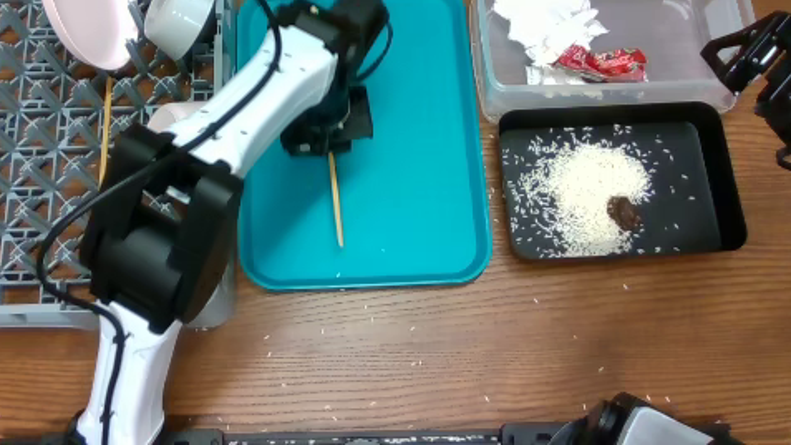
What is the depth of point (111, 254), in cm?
53.2
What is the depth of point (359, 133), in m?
0.816
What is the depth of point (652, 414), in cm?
64.7
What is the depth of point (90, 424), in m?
0.653
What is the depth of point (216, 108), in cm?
55.7
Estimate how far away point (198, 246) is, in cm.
50.8
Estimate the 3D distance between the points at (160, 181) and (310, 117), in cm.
25.0
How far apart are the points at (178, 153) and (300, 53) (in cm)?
15.2
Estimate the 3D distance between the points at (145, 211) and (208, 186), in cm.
7.5
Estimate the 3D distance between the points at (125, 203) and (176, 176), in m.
0.042
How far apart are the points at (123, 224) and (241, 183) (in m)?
0.090
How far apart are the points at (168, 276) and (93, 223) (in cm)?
6.5
